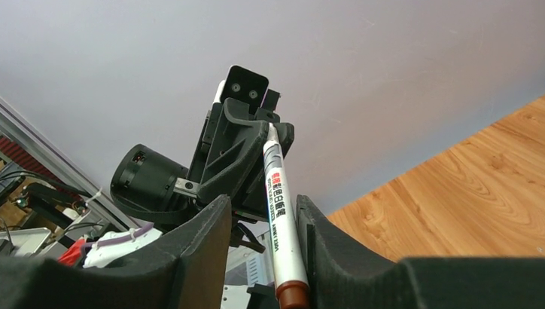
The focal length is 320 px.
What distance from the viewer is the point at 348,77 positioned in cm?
65.4

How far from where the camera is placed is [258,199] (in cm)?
22.3

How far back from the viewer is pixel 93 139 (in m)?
0.644

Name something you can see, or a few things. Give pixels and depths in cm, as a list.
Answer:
- whiteboard marker (279,207): 12.6 cm

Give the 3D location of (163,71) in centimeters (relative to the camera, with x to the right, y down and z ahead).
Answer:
(-20.1, -15.2, 60.2)

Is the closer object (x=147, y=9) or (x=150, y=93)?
(x=147, y=9)

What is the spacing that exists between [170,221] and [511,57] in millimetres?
758

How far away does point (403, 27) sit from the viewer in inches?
24.44

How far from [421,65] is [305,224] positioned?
66.0 centimetres

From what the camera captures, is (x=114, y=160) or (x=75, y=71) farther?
(x=114, y=160)

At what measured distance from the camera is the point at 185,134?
2.179 ft

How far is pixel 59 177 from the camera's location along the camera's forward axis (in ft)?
2.135

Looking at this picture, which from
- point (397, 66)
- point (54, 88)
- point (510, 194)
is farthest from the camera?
point (397, 66)

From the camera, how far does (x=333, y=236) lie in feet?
0.312

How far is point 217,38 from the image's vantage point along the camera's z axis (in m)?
0.588

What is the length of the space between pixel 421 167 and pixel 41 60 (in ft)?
2.529

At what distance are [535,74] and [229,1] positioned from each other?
67.7 cm

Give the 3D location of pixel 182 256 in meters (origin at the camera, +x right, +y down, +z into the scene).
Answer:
(-0.022, 0.025, 0.079)
